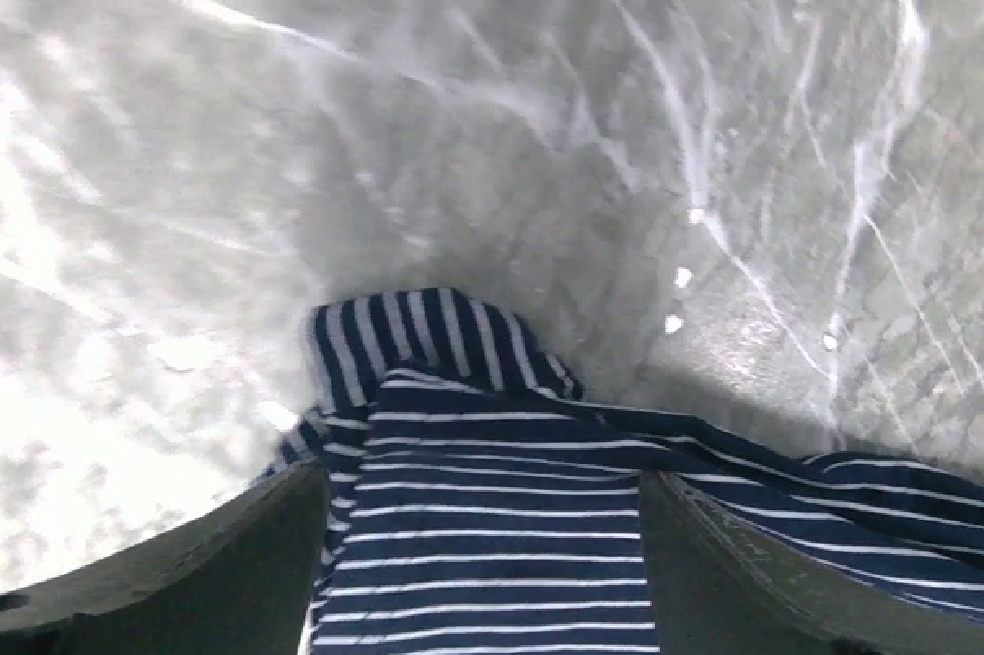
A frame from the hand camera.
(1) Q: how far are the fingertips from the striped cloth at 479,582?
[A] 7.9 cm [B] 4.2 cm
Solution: B
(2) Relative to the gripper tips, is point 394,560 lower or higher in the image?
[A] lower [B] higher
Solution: A
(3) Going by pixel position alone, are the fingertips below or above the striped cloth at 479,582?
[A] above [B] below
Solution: A
